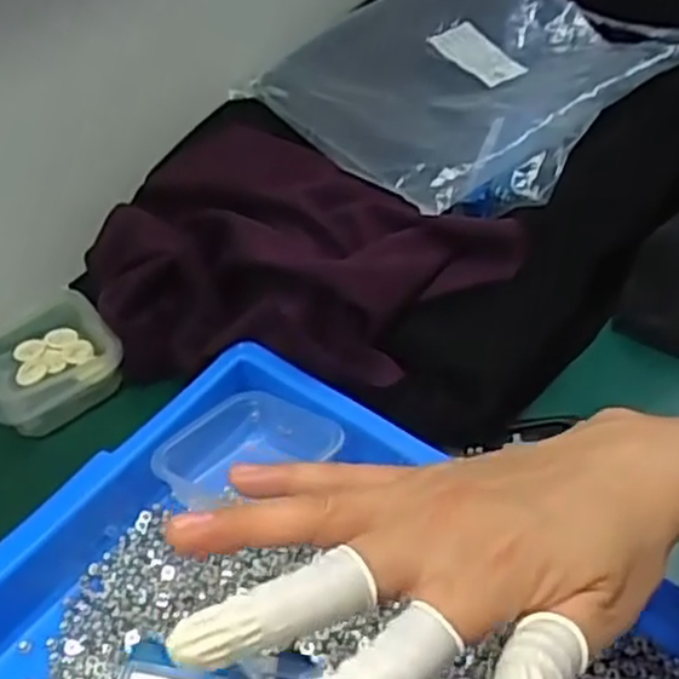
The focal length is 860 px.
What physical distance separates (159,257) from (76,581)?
18.5 cm

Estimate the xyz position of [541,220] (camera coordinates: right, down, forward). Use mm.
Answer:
(121, -71, 515)

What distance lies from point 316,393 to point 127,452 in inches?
4.08

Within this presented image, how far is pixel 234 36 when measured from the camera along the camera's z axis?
1013 mm

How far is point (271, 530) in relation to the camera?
0.857 ft

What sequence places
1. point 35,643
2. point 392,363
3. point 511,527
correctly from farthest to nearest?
1. point 392,363
2. point 35,643
3. point 511,527

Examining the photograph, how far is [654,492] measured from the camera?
0.279 m

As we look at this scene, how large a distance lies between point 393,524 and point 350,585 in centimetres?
2.6

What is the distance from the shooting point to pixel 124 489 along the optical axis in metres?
0.457

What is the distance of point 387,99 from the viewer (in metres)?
0.577

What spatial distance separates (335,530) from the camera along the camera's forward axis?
0.864 feet

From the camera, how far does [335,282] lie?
0.463 metres

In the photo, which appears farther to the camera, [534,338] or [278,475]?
[534,338]

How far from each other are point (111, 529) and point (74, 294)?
0.557ft

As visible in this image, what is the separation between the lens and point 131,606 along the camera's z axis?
0.421 metres

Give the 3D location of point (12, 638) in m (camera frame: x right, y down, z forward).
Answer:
(-0.162, 0.148, 0.425)

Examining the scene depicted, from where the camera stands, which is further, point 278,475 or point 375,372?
point 375,372

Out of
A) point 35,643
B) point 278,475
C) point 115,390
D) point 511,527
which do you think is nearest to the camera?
point 511,527

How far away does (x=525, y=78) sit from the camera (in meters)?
0.606

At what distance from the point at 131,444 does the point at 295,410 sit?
3.48 inches

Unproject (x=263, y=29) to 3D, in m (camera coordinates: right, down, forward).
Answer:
(-0.087, -0.355, 0.986)

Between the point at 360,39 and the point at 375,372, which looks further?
the point at 360,39
